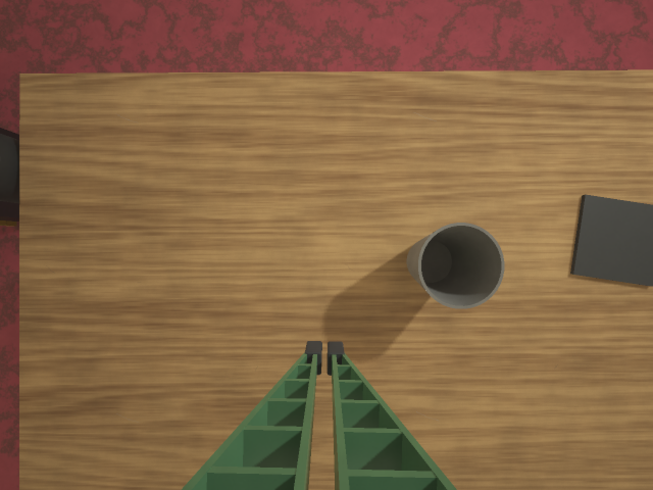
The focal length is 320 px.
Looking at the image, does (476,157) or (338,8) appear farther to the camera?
(338,8)

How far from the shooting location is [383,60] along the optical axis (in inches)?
53.63

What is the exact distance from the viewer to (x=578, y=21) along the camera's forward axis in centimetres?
136.4

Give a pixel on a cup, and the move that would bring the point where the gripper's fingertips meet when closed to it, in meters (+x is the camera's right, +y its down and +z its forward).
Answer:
(457, 264), offset (0.163, -0.026, 0.244)

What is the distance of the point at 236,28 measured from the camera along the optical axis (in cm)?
136.3

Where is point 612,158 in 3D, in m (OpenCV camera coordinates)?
(0.371, -0.112, 0.415)

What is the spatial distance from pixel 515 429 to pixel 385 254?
11.06 inches

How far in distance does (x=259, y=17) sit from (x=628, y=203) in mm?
1482

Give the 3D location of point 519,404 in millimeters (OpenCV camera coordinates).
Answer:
(249, 206, 413)

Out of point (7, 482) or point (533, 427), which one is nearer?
point (533, 427)

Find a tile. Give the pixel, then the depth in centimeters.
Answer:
[614,241], 40.9 centimeters

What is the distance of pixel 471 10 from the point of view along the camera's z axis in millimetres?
1364

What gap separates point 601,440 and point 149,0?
6.401 ft

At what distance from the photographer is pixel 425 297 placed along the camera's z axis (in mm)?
414

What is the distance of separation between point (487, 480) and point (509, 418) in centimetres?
8.5

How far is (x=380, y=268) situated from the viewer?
414 millimetres

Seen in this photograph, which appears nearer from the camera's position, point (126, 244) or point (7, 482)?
point (126, 244)

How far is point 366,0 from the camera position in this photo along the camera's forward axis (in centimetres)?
136.4

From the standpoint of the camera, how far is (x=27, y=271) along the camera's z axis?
1.357 ft
